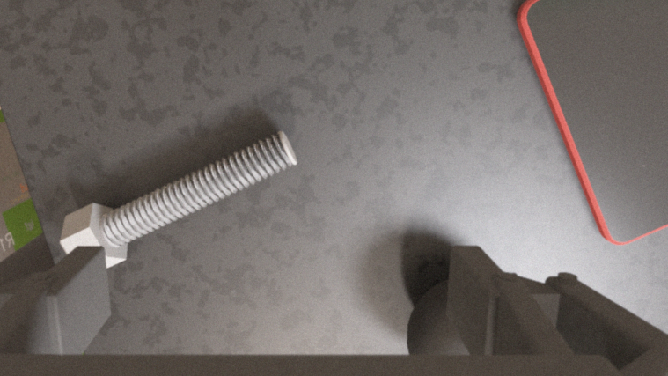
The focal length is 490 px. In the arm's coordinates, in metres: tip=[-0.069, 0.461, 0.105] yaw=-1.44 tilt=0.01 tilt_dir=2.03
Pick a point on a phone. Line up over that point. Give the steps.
Phone: at (609, 86)
Going straight down, the gripper lands at: (289, 179)
Gap right in the picture ≈ 0.165 m
Gap up in the picture ≈ 0.053 m
Picture right, in the arm's axes = (cos(yaw), sin(yaw)) = (cos(-1.44), sin(-1.44)) = (0.130, -0.991)
Picture up, in the arm's axes = (-sin(yaw), cos(yaw)) = (0.991, 0.130)
Move = gap right · picture right + gap up · picture up = 0.165 · (0.130, -0.991) + 0.053 · (0.991, 0.130) = (0.074, -0.157) m
Target = tip + move = (-0.069, 0.461) + (0.074, -0.157) = (0.005, 0.304) m
Length of the move = √(0.074² + (-0.157)²) = 0.174 m
Lined up already (within 0.02 m)? 0.174 ≥ 0.02, so no
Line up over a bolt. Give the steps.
Bolt: at (173, 199)
Going straight down, the gripper lands at: (289, 179)
Gap right in the picture ≈ -0.060 m
Gap up in the picture ≈ -0.005 m
Picture right, in the arm's axes = (cos(yaw), sin(yaw)) = (cos(-1.44), sin(-1.44)) = (0.130, -0.991)
Picture up, in the arm's axes = (-sin(yaw), cos(yaw)) = (0.991, 0.130)
Move = gap right · picture right + gap up · picture up = -0.060 · (0.130, -0.991) + (-0.005) · (0.991, 0.130) = (-0.013, 0.059) m
Target = tip + move = (-0.069, 0.461) + (-0.013, 0.059) = (-0.082, 0.520) m
Length of the move = √((-0.013)² + 0.059²) = 0.060 m
Lined up already (within 0.02 m)? 0.060 ≥ 0.02, so no
